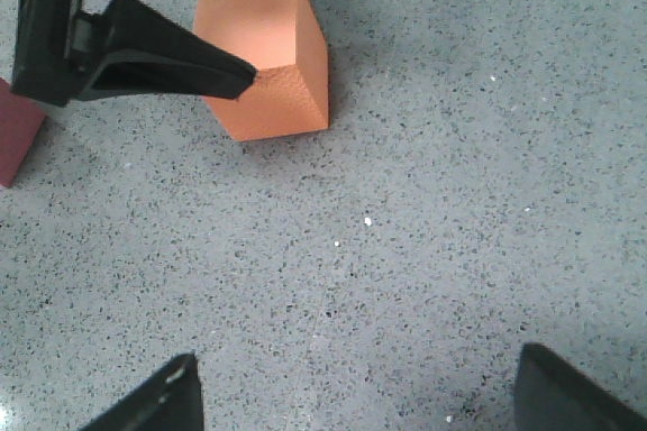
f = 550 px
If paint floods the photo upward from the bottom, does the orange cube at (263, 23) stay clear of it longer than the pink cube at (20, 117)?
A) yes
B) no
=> A) yes
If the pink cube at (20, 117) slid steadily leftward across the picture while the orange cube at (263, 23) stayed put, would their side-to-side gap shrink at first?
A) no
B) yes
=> A) no
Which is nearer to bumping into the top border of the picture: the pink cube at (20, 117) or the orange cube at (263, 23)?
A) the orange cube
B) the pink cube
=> A) the orange cube
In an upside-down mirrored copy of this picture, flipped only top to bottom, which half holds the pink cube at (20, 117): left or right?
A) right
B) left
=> B) left
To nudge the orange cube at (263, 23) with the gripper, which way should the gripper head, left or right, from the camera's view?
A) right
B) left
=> B) left
